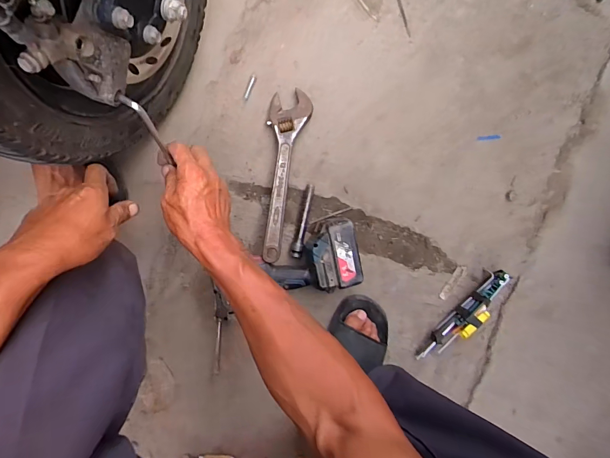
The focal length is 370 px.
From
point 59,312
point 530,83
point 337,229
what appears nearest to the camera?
point 59,312

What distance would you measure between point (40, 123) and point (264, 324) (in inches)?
11.75

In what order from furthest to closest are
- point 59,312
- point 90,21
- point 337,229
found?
point 337,229
point 59,312
point 90,21

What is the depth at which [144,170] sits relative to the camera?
0.607 metres

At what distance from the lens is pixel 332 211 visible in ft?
2.187

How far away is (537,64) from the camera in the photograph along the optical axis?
0.652 meters

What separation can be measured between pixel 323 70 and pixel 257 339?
0.467m

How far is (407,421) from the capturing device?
0.439m

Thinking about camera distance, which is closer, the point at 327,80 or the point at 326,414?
the point at 326,414

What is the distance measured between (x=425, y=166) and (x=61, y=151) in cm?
55.3

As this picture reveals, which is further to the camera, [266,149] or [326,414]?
[266,149]

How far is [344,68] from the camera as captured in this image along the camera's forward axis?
64.1cm

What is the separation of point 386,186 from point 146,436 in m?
0.624

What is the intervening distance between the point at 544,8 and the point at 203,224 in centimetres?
70.4

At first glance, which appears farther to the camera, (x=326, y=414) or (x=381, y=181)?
(x=381, y=181)

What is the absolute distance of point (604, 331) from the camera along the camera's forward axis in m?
0.711

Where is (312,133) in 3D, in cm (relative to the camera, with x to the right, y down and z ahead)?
(1.3, -16.3, 63.5)

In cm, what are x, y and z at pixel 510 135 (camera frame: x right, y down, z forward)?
(37.3, -16.9, 67.0)

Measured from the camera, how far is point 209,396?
0.675m

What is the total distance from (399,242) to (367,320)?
0.156 m

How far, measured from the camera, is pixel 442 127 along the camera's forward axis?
668 mm

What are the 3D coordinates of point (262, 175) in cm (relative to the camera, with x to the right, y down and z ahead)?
(-7.4, -9.1, 63.6)

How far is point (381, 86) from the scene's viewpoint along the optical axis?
650 millimetres
